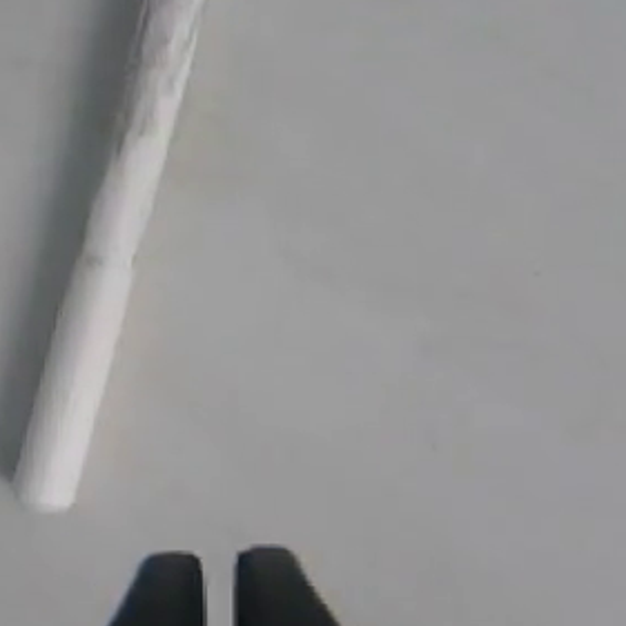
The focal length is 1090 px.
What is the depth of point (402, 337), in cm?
23.8
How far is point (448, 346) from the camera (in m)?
0.24
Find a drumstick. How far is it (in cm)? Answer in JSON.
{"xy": [116, 221], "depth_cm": 24.9}
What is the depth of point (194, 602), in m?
0.10
